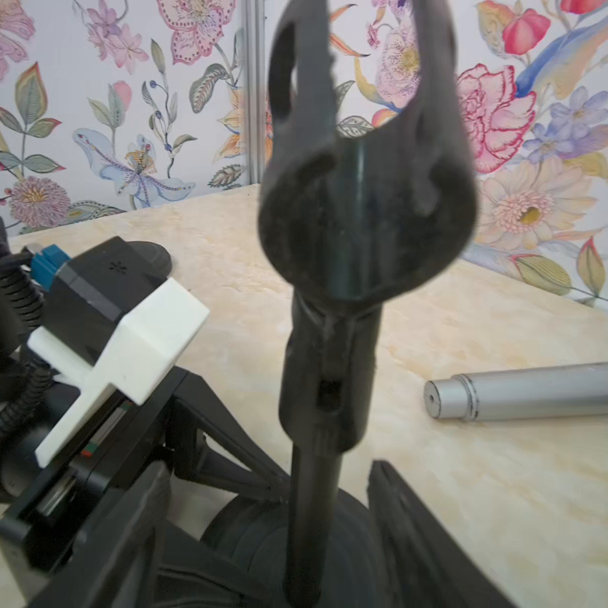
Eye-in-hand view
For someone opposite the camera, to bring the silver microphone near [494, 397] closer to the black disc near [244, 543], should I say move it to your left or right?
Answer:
right
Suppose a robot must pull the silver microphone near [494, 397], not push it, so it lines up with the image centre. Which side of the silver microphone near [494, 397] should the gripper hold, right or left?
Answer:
left
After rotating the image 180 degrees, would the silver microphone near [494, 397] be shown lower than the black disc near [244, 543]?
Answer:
yes
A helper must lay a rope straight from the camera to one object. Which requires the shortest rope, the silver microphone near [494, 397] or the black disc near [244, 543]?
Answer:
the black disc
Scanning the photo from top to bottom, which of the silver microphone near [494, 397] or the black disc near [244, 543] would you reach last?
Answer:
the black disc
